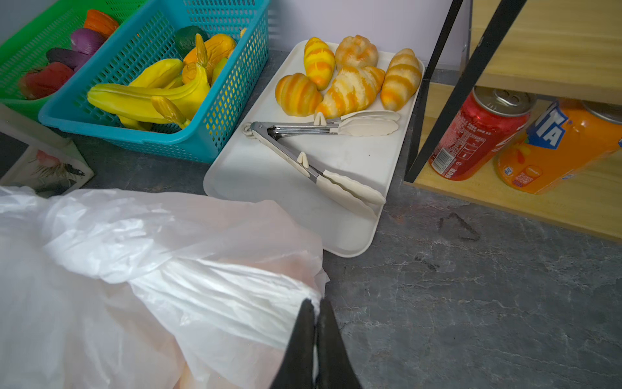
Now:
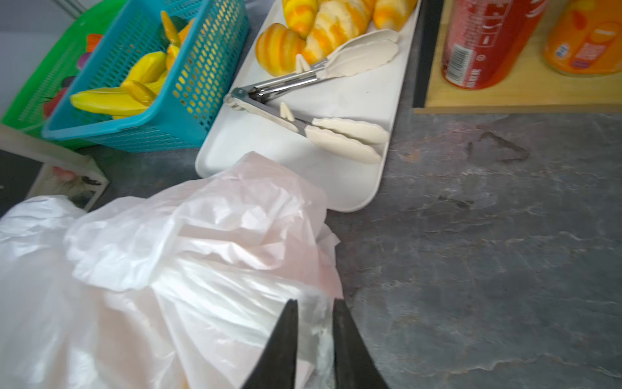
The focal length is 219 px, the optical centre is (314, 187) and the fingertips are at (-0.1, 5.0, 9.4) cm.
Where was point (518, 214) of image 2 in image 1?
[468, 282]
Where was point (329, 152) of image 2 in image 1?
[333, 201]
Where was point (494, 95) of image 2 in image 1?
[462, 186]
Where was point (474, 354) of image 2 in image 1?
[428, 385]
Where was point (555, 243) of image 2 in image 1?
[489, 307]
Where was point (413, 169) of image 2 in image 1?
[398, 230]
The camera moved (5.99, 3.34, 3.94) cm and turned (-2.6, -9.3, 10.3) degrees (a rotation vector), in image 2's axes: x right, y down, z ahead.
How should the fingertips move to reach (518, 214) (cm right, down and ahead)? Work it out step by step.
In image 1: (468, 282)
Lens distortion: small, but non-square pixels can throw off triangulation
Depth by eye ≈ 18.7 cm
Right of the camera = (x - centre x) * depth / focal length = (518 - 314) * 18.7 / 219 = 17.4 cm
Down from the camera = (y - centre y) * depth / focal length = (214 - 187) * 18.7 / 219 = 2.3 cm
From the fingertips = (right, down, depth) - fingertips = (17.4, 2.3, 18.7) - (-0.1, 5.0, 9.4) = (17.5, -2.7, 9.3) cm
Between the fingers? no
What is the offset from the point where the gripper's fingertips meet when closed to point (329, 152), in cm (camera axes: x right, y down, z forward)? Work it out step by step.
In image 1: (333, 201)
Lens distortion: small
Without the rotation = (333, 201) rotated by (2.6, 9.3, -10.3) degrees = (371, 184)
Shift in x = 371 - 329 = 42 px
Pixels from centre = 371 - 314 = 57 px
Depth = (focal length * move right - pixels from centre * move ahead) / shift = (219 * 5.99 - 57 * 3.94) / 42 = (1311.81 - 224.58) / 42 = 1087.23 / 42 = 25.9 cm
Right of the camera ≈ 1.8 cm
Down from the camera ≈ -3.8 cm
From the fingertips = (right, down, depth) - fingertips = (1.8, -3.8, 25.9) - (-0.1, 5.0, 9.4) = (1.9, -8.8, 16.5) cm
Between the fingers? no
